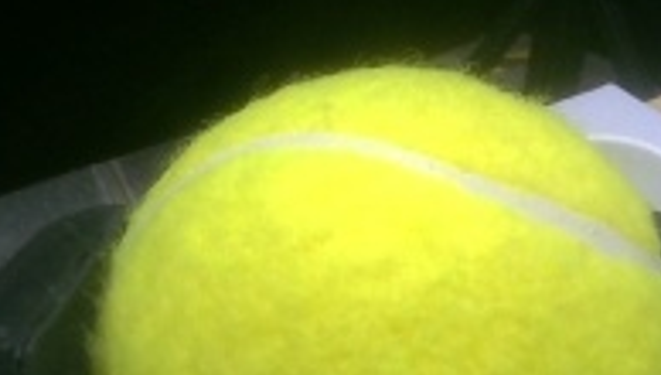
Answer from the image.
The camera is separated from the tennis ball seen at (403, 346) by 6.5 centimetres.
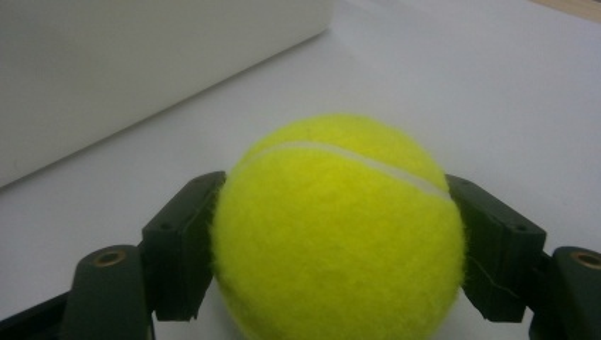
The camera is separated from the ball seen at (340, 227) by 5.7 centimetres.
